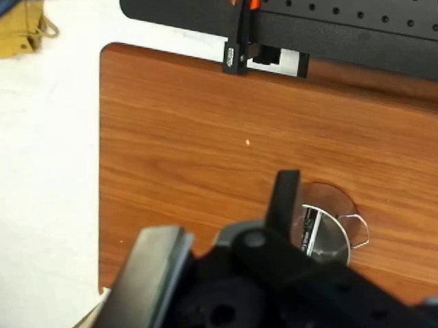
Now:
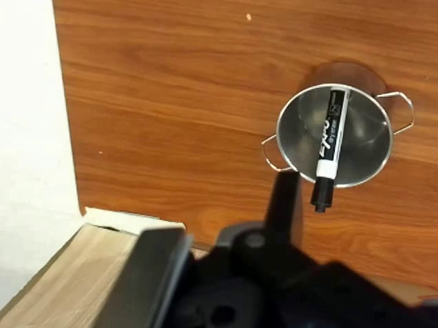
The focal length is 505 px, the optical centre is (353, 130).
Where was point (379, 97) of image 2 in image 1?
[341, 218]
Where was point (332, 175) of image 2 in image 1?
hidden
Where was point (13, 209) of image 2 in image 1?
[43, 276]
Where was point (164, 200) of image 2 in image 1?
hidden
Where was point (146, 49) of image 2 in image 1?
[166, 161]
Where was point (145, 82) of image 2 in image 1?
[162, 187]
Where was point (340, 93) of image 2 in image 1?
[314, 210]
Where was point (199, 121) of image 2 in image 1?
[202, 222]
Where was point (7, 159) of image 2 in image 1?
[45, 229]
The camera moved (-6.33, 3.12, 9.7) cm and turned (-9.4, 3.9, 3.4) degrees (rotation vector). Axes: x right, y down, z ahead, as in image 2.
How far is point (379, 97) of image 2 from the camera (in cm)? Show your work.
Same point in image 1: (341, 218)
Lens distortion: small
With the camera's turn undone = (341, 218) rotated by (9.4, -3.9, -3.4) degrees = (310, 136)
Shift in x = 310 - 379 = -69 px
Pixels from centre = 310 - 353 = -43 px
Depth = (focal length * move right - pixels from centre * move ahead) / shift = (505 * (-6.33) - (-43) * 9.7) / (-69) = (-3196.65 - (-417.1)) / (-69) = -2779.55 / (-69) = 40.3 cm
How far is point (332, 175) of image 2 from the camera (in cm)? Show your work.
Same point in image 1: hidden, so can't triangulate
Depth by eye ~ 41.1 cm
